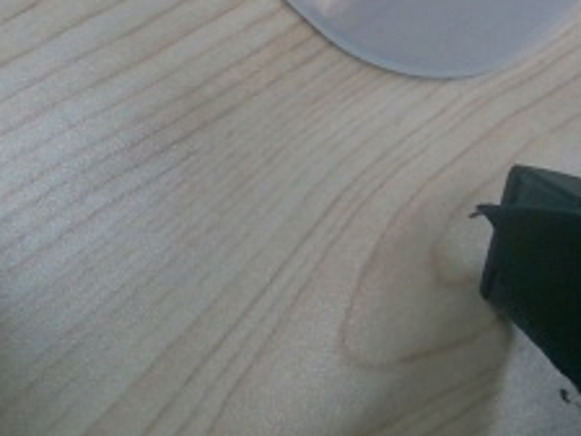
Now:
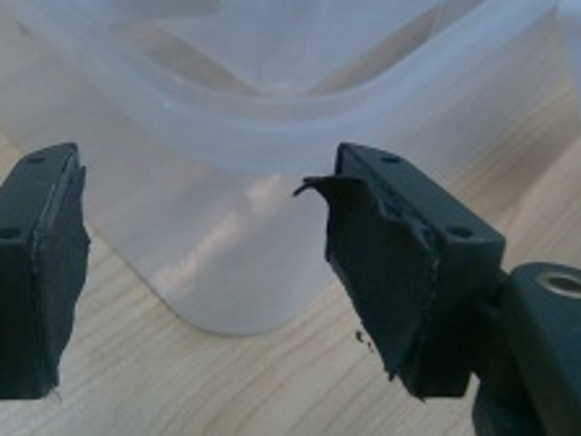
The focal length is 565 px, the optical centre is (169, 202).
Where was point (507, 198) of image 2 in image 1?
out of view
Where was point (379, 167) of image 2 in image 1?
on the gripper
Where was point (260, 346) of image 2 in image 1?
[474, 97]
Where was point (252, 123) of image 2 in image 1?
out of view
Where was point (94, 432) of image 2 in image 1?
[200, 218]
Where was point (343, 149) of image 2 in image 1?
on the gripper
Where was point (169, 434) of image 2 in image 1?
[330, 228]
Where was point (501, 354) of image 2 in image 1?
on the gripper
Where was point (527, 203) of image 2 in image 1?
out of view
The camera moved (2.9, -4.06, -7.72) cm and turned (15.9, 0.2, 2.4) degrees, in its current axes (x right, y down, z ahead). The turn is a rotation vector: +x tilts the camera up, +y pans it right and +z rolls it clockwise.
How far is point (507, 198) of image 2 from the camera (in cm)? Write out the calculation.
Same point in image 1: out of view, so can't triangulate
Depth by eye ≈ 23.0 cm
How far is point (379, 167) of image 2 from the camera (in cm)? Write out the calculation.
Same point in image 1: it moves with the camera, so can't triangulate
Depth by eye ≈ 9.4 cm
